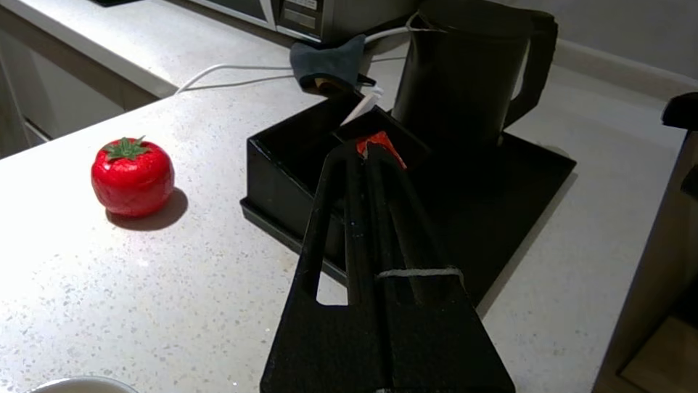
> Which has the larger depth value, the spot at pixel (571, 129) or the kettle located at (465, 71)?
the spot at pixel (571, 129)
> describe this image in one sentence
A black gripper reaches toward a red item in a black compartmented tray on a speckled pale countertop, with a dark jug-like kettle and a red tomato nearby.
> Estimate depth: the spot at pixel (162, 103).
approximately 62.7 cm
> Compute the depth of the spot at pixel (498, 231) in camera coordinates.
approximately 50.7 cm
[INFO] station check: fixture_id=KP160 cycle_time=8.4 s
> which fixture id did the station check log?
KP160
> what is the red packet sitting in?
the black tray's compartment
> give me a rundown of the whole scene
A pale speckled counter holds a black tray with compartments and a dark kettle-like jug on it, with a red tomato off to the left. Black gripper fingers extend from the bottom of the frame to a red item in the tray. An appliance and a white cable are at the back, and the rim of a light-coloured round item shows at the bottom left.
